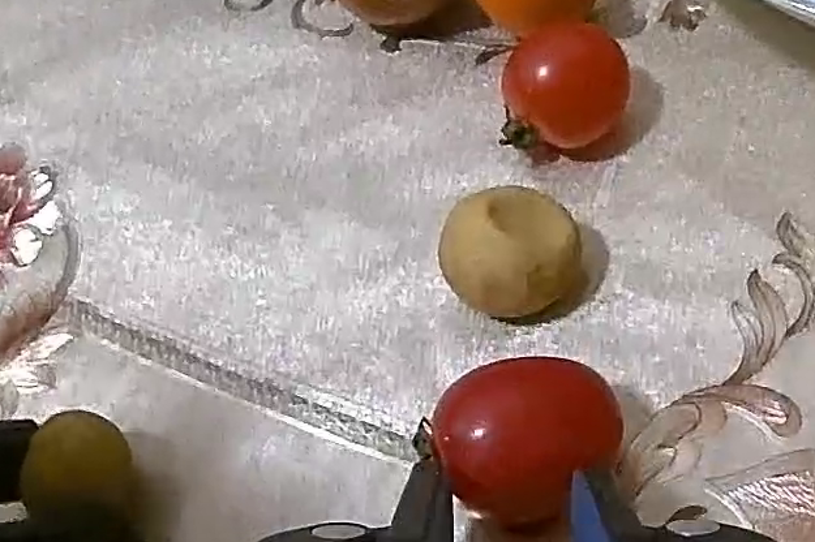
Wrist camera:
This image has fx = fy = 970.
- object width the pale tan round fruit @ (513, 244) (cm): 2.9
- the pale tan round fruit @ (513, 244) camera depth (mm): 189
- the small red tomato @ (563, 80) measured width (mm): 29
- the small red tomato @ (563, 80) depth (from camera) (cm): 21.1
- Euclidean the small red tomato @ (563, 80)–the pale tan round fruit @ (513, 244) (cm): 4.4
